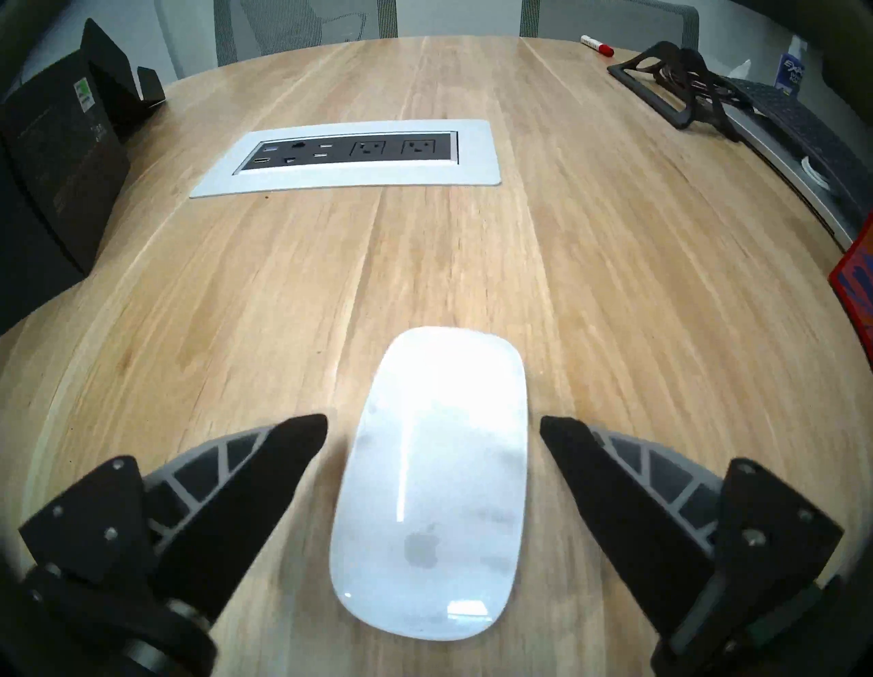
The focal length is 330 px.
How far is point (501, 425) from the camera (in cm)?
10.9
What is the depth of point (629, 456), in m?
0.077
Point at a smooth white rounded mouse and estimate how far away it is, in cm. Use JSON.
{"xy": [425, 539], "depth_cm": 9.2}
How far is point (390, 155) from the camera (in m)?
0.260
